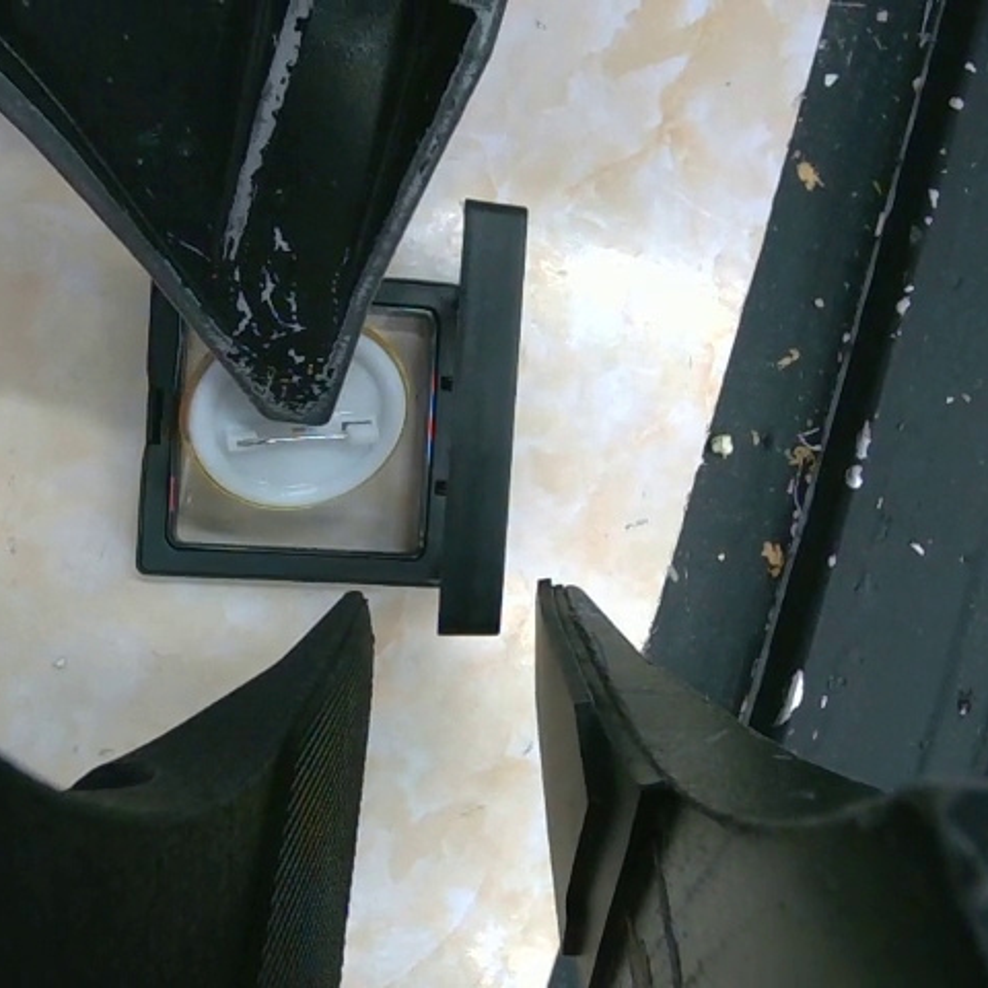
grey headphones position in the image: No grey headphones in view.
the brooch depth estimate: 194 mm.
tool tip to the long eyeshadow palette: No long eyeshadow palette in this image.
